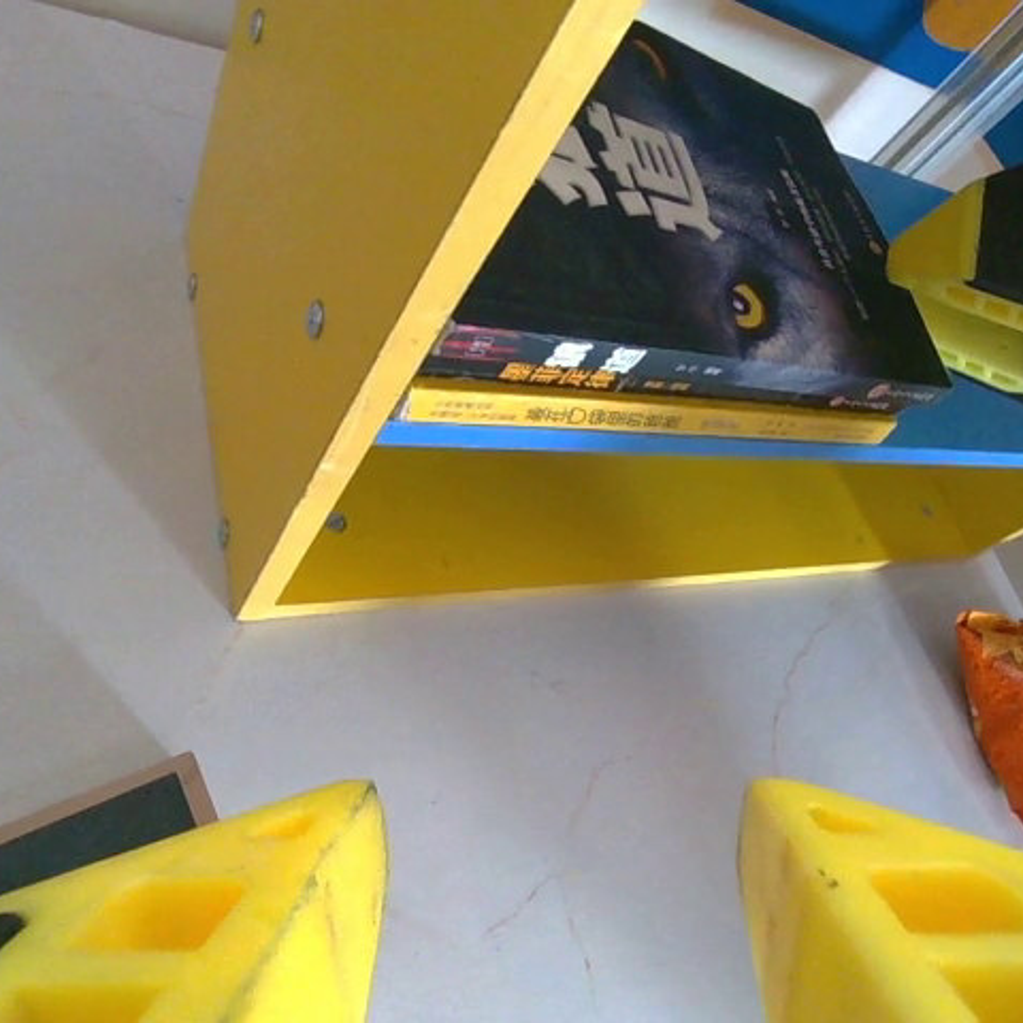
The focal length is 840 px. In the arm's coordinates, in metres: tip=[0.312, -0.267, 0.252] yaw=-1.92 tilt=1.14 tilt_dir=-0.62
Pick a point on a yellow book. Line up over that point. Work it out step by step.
Yellow book: pixel (644, 416)
Spot straight below the gripper: (185, 1000)
Gap right in the image ≈ 0.075 m
Gap up in the image ≈ 0.152 m
Image right, in the arm's axes = (cos(yaw), sin(yaw)) = (cos(-1.92), sin(-1.92)) = (-0.342, -0.940)
Image up, in the arm's axes = (-sin(yaw), cos(yaw)) = (0.940, -0.342)
Move = gap right × image right + gap up × image up = 0.075 × (-0.342, -0.940) + 0.152 × (0.940, -0.342) = (0.117, -0.122) m
New position = tip + move = (0.312, -0.267) + (0.117, -0.122) = (0.429, -0.389) m
Distance to move = √(0.117² + (-0.122)²) = 0.169 m
Lined up to begin with (within 0.02 m)? 0.169 ≥ 0.02, so no
